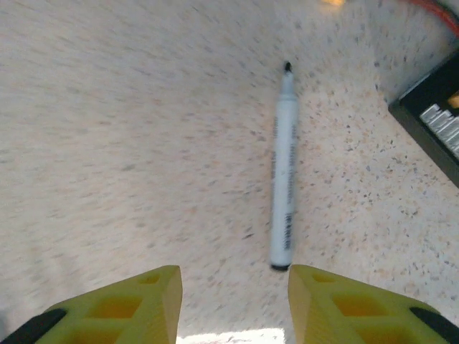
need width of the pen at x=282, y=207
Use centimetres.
1.4 centimetres.
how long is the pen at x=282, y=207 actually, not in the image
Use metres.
0.141 metres.
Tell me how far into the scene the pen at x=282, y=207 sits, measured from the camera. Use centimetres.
18.3 centimetres.
